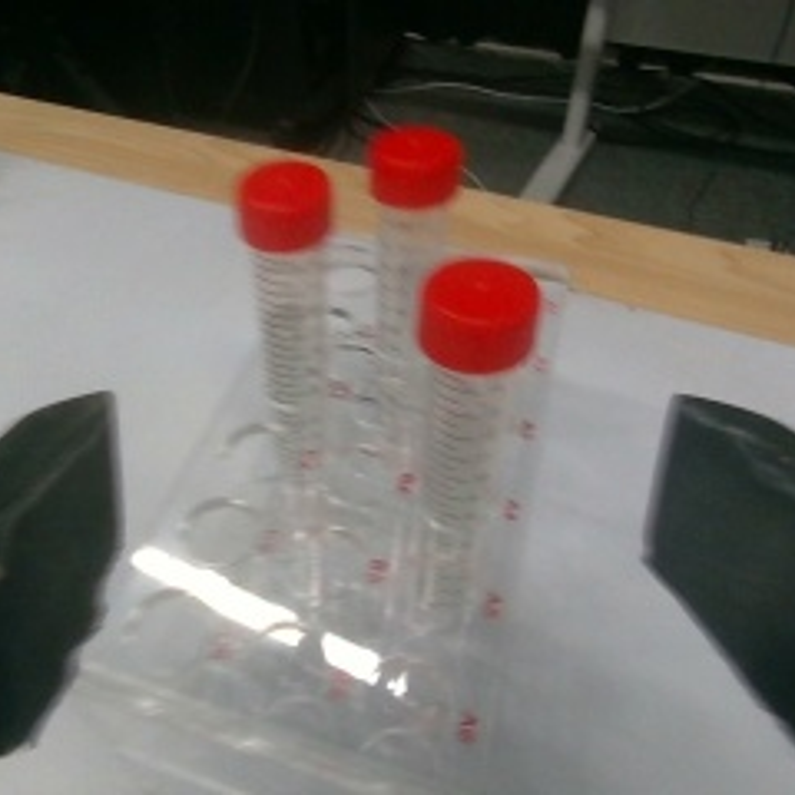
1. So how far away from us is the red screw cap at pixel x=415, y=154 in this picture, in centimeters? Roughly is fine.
I'd say 16 cm.
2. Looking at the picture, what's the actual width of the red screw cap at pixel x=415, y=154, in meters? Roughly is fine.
I'd put it at 0.02 m.
